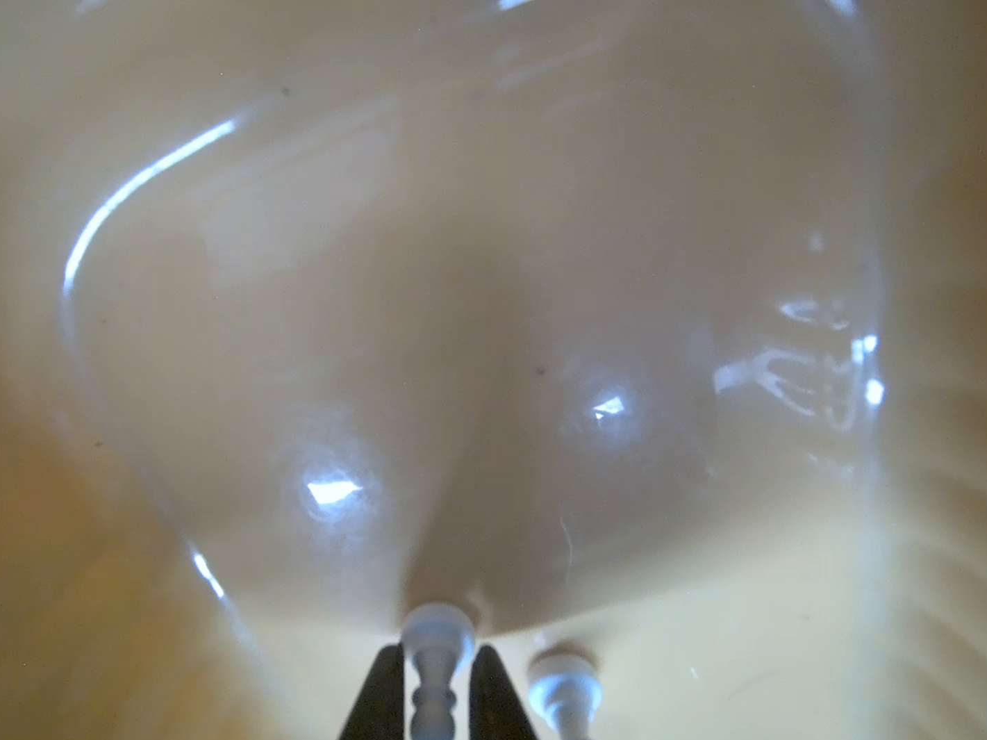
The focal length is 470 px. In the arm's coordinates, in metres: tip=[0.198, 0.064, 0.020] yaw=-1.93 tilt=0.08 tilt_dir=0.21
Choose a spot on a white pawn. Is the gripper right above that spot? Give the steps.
White pawn: pixel (437, 627)
Going straight down, the gripper lands at: (436, 672)
Error right in the image ≈ 0.000 m
Error up in the image ≈ 0.006 m
Image right, in the arm's axes = (cos(yaw), sin(yaw)) = (cos(-1.93), sin(-1.93)) = (-0.352, -0.936)
Image up, in the arm's axes = (-sin(yaw), cos(yaw)) = (0.936, -0.352)
Move = error right · image right + error up · image up = 0.000 · (-0.352, -0.936) + 0.006 · (0.936, -0.352) = (0.006, -0.002) m
Goal = tip + move = (0.198, 0.064) + (0.006, -0.002) = (0.204, 0.062) m
Length of the move = √(0.006² + (-0.002)²) = 0.006 m
Lined up (within 0.02 m)? 0.006 < 0.02, so yes
